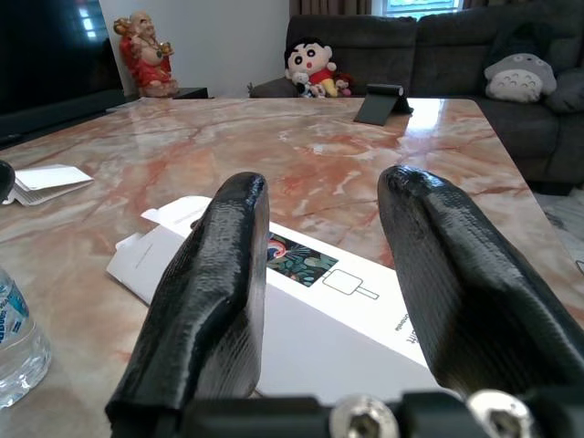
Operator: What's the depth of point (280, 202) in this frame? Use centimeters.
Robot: 42.8
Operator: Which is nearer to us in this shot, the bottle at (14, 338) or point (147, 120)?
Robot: bottle at (14, 338)
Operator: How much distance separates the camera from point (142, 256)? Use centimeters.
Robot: 31.3
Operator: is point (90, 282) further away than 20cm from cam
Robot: yes
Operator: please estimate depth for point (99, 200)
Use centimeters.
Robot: 47.2
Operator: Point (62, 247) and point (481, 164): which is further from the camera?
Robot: point (481, 164)
